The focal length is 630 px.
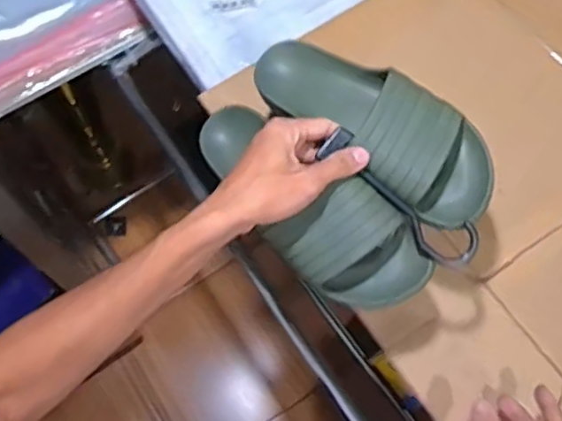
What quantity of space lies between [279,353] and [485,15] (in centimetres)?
107.2

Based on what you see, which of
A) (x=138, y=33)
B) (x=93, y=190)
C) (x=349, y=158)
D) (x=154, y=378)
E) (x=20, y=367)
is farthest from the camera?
(x=93, y=190)

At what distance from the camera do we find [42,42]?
2.939 ft

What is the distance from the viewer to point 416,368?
0.640 meters

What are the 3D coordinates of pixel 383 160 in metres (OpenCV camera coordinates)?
(0.089, -0.043, 0.552)

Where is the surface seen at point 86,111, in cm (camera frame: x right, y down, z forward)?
(-51.7, -26.2, 165.9)

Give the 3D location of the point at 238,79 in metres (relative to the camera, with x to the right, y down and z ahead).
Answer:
(-0.052, -0.159, 0.765)

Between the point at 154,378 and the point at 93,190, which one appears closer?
the point at 154,378

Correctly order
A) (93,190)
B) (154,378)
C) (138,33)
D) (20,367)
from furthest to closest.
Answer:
(93,190), (154,378), (138,33), (20,367)

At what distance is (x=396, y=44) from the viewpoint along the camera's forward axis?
0.792m

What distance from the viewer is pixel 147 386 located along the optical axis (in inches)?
63.93

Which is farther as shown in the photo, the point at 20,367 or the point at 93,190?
the point at 93,190

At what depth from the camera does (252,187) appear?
503 millimetres

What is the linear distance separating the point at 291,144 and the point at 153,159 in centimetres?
137.4

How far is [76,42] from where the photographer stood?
2.892ft

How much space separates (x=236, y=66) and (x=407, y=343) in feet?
1.259

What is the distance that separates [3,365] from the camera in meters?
0.471

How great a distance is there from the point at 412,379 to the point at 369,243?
0.570 ft

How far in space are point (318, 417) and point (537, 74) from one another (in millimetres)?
1083

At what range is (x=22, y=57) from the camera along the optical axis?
0.887 m

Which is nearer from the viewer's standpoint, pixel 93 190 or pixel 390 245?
pixel 390 245

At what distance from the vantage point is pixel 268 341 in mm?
1649

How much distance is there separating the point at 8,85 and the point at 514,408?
74.7 cm
